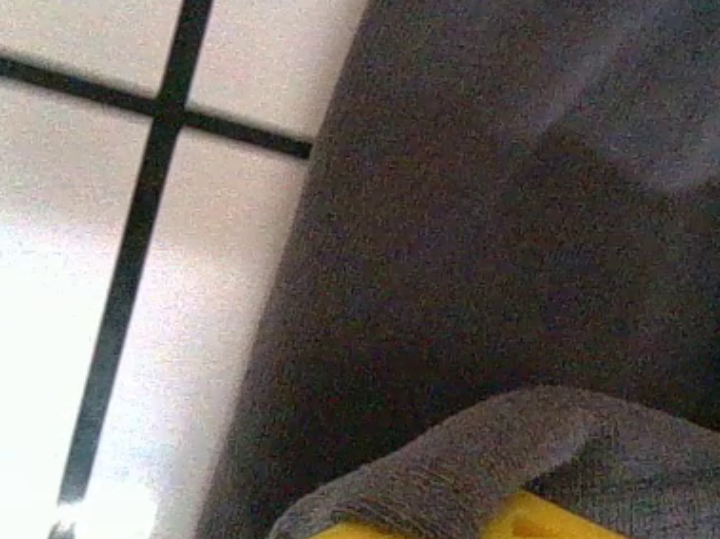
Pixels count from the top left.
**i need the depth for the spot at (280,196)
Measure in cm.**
Roughly 11.9 centimeters.

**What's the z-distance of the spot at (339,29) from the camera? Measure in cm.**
Somewhere near 11.3 centimeters.

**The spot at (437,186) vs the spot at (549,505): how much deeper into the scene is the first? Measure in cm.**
That's about 3.5 centimeters.

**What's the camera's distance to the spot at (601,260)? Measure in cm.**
The spot at (601,260) sits about 13.2 centimeters away.

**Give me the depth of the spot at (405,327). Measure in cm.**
Its depth is about 12.3 centimeters.

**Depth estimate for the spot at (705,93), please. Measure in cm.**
It's about 12.8 centimeters away.

